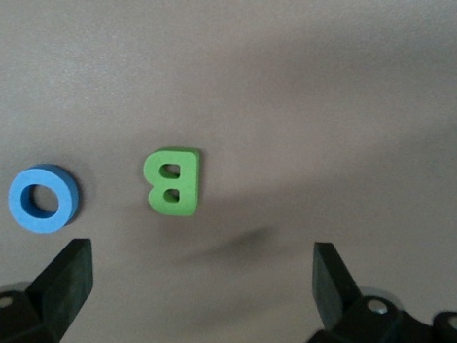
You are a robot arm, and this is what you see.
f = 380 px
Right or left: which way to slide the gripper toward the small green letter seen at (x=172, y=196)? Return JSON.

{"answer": "left"}

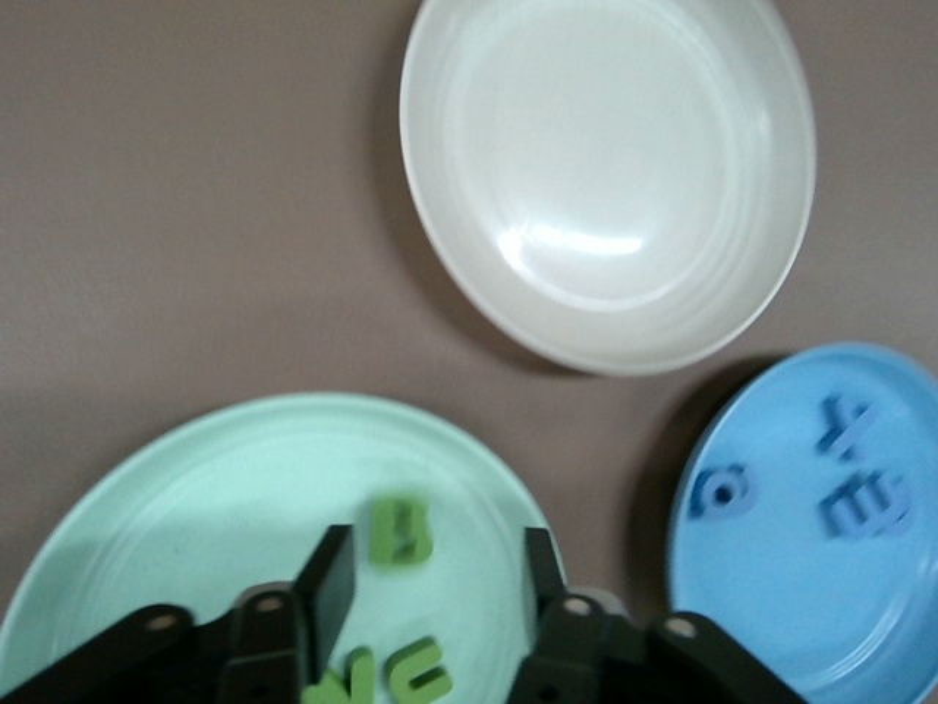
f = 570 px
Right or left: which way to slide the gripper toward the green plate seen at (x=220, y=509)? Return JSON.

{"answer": "left"}

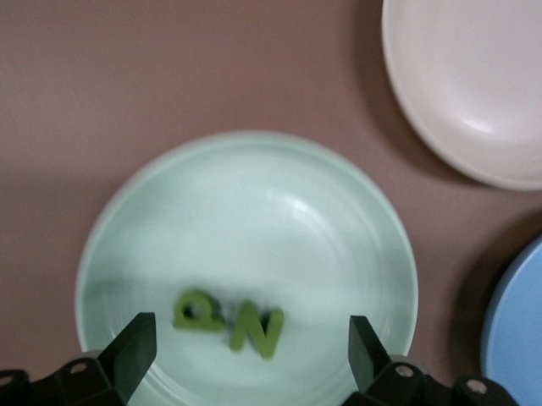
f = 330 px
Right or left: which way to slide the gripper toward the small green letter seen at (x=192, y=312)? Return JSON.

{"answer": "left"}

